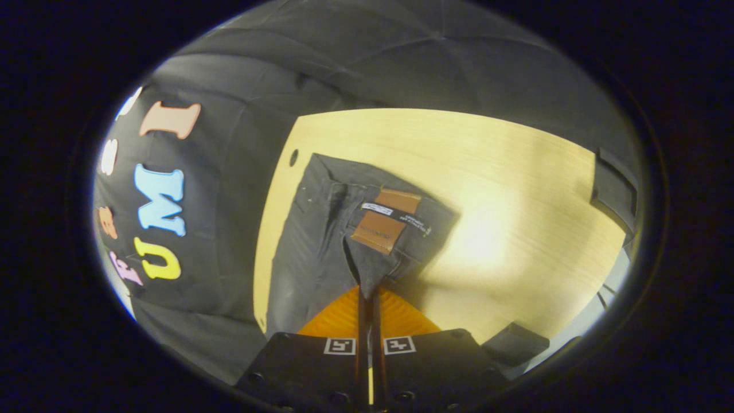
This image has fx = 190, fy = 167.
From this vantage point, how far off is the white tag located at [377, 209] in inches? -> about 7.0 inches
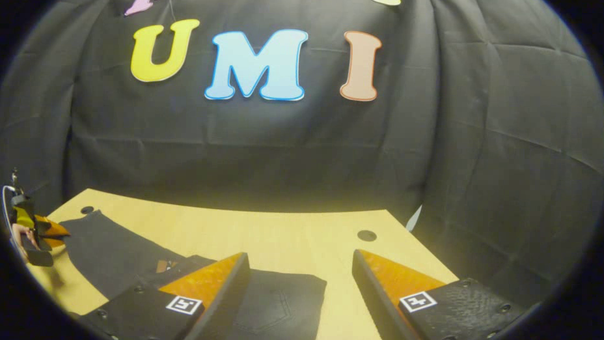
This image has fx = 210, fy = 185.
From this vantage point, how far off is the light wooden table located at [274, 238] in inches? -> about 20.3 inches
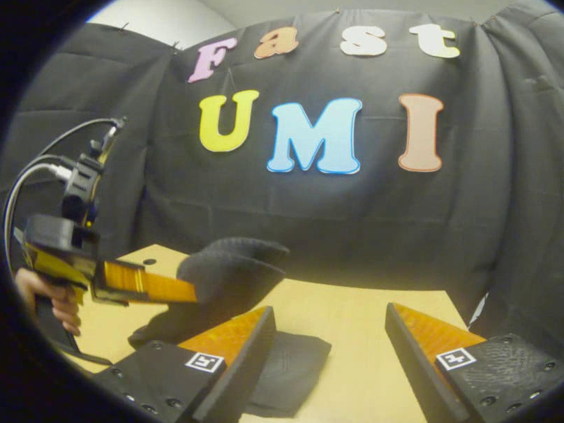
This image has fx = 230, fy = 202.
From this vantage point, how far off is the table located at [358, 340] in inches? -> about 15.7 inches
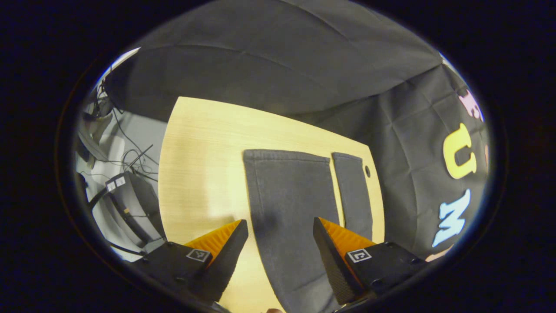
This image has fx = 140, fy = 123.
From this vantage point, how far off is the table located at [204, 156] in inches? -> about 7.7 inches
